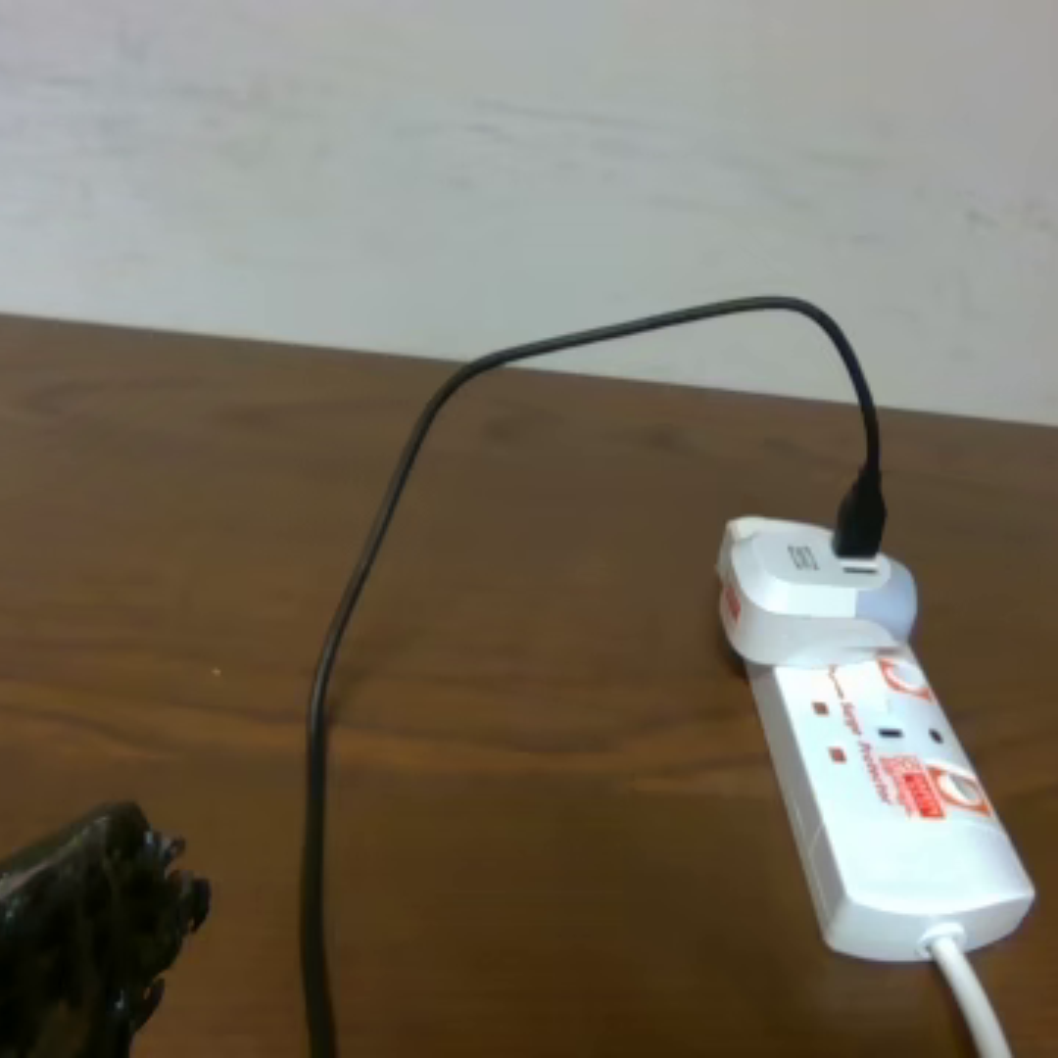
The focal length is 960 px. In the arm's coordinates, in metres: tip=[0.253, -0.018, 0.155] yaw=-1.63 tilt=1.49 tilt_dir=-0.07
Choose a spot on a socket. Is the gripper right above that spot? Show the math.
Socket: at (889, 780)
Going straight down, the gripper lands: below the image
Error right in the image ≈ 0.105 m
Error up in the image ≈ 0.159 m
Image right, in the arm's axes = (cos(yaw), sin(yaw)) = (cos(-1.63), sin(-1.63)) = (-0.059, -0.998)
Image up, in the arm's axes = (-sin(yaw), cos(yaw)) = (0.998, -0.059)
Move = error right * image right + error up * image up = 0.105 * (-0.059, -0.998) + 0.159 * (0.998, -0.059) = (0.152, -0.114) m
Goal = tip + move = (0.253, -0.018) + (0.152, -0.114) = (0.405, -0.132) m
Length of the move = sqrt(0.152^2 + (-0.114)^2) = 0.190 m
Lined up (within 0.02 m)? 0.190 >= 0.02, so no
